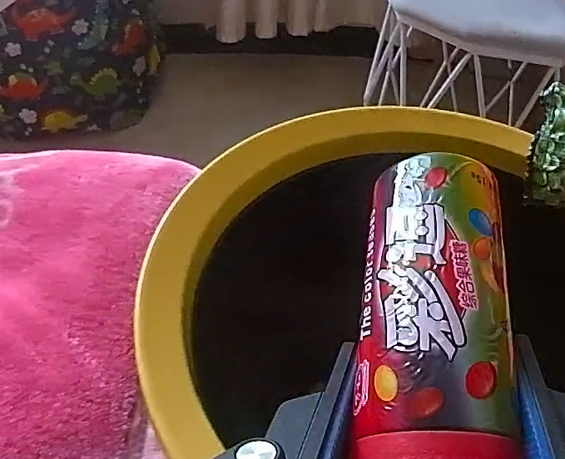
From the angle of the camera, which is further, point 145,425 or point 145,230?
point 145,230

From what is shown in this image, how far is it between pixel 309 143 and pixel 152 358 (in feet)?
0.47

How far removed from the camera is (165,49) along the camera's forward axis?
1.32 metres

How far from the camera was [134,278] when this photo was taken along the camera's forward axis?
0.811 ft

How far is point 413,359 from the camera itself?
9.4 centimetres

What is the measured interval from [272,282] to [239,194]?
49 mm

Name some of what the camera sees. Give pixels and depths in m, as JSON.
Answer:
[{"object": "candy tube", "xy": [438, 341], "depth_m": 0.094}]

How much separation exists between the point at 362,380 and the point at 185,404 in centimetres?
7.9

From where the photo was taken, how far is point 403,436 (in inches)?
3.39

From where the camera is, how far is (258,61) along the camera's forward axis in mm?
1395

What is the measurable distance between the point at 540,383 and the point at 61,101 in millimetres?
1184

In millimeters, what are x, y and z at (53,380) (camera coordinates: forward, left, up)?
(201, 103, -62)

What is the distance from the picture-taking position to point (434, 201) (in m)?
0.12

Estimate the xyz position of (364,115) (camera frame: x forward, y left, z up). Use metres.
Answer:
(0.281, -0.044, 0.064)

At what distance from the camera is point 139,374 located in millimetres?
160

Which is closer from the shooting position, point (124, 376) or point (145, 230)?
point (124, 376)

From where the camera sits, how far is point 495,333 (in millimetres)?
96

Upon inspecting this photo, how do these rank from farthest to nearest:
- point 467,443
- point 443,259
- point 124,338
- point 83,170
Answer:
1. point 83,170
2. point 124,338
3. point 443,259
4. point 467,443
